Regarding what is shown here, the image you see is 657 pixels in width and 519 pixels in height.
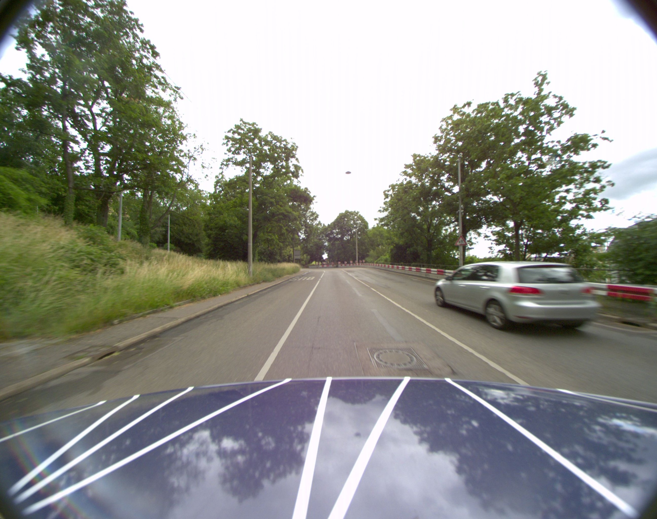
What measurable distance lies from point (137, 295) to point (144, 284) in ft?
2.84

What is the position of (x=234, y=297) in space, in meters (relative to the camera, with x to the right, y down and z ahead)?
(-4.73, 1.77, 11.40)

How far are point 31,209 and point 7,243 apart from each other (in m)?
7.70

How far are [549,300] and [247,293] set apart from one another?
41.0 feet

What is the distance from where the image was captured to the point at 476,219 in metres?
18.2

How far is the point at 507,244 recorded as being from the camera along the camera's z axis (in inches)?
894

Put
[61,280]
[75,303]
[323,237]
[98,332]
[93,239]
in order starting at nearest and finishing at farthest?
[98,332]
[75,303]
[61,280]
[93,239]
[323,237]

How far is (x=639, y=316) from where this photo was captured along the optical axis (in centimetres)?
314

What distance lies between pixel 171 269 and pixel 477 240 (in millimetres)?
28545

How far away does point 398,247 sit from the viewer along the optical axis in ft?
117

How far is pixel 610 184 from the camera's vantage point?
12.3 m

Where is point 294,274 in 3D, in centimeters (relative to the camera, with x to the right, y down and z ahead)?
(-475, 168, 3111)

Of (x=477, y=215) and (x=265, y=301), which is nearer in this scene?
(x=265, y=301)

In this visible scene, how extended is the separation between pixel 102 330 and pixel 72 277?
113 inches

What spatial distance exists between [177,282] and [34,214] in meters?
10.4

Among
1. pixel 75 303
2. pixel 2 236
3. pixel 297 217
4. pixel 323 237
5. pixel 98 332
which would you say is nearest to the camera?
pixel 98 332

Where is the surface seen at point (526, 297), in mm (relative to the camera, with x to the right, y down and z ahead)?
(3629, 654, 4264)

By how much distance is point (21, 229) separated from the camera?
30.3 feet

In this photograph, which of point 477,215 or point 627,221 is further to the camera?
point 477,215

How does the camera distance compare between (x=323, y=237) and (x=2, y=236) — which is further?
(x=323, y=237)

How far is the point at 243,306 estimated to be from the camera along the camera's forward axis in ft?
31.9

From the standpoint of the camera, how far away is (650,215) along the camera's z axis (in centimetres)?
666

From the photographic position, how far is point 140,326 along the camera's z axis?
248 inches
